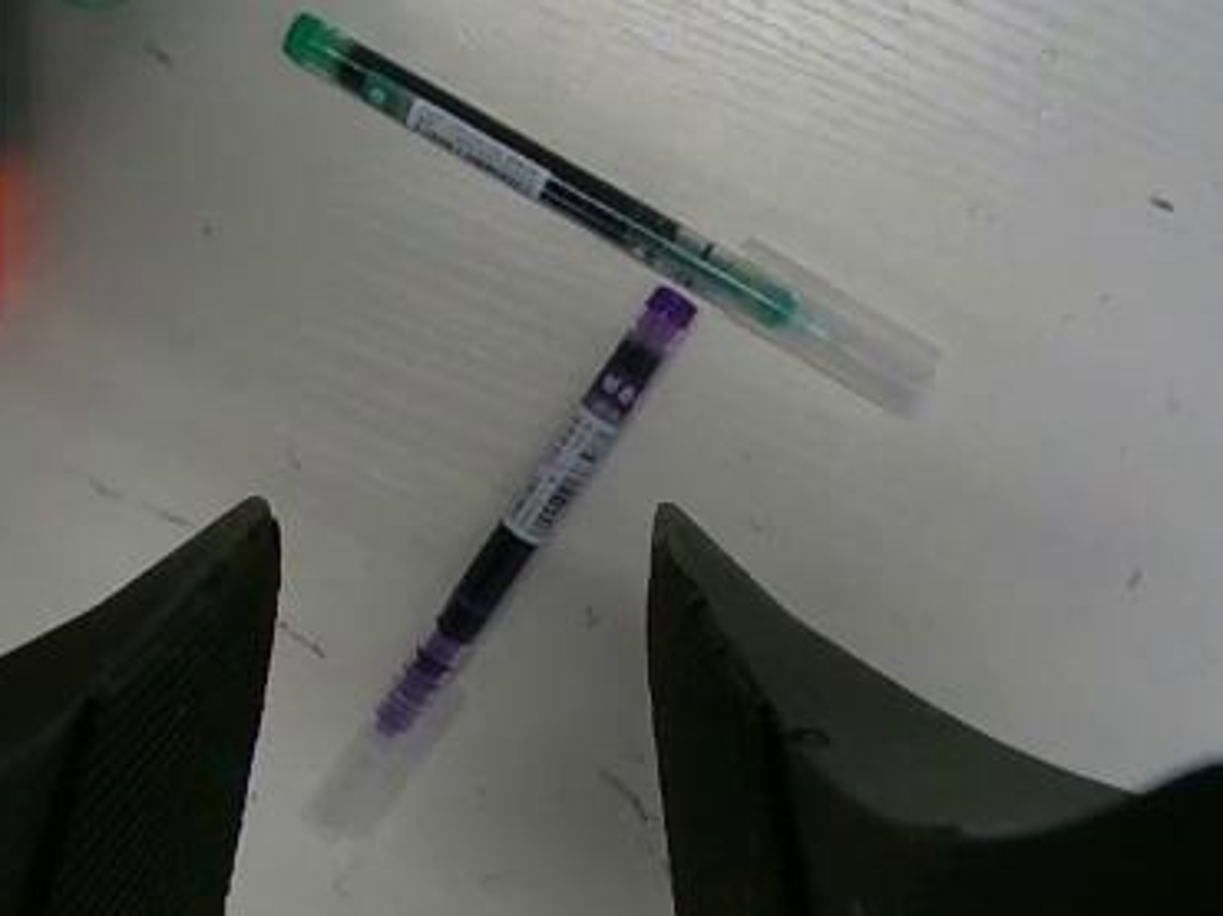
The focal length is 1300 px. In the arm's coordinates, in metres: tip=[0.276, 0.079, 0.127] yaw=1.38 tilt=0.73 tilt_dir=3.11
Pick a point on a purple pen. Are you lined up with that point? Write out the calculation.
Purple pen: pixel (530, 517)
Where the gripper would land if lowered vertically: (565, 371)
Gap right in the image ≈ -0.005 m
Gap up in the image ≈ -0.030 m
Image right, in the arm's axes = (cos(yaw), sin(yaw)) = (cos(1.38), sin(1.38)) = (0.190, 0.982)
Image up, in the arm's axes = (-sin(yaw), cos(yaw)) = (-0.982, 0.190)
Move = gap right × image right + gap up × image up = -0.005 × (0.190, 0.982) + (-0.030) × (-0.982, 0.190) = (0.029, -0.011) m
Goal = tip + move = (0.276, 0.079) + (0.029, -0.011) = (0.305, 0.068) m
Length of the move = √(0.029² + (-0.011)²) = 0.031 m
Lined up (within 0.02 m)? 0.031 ≥ 0.02, so no
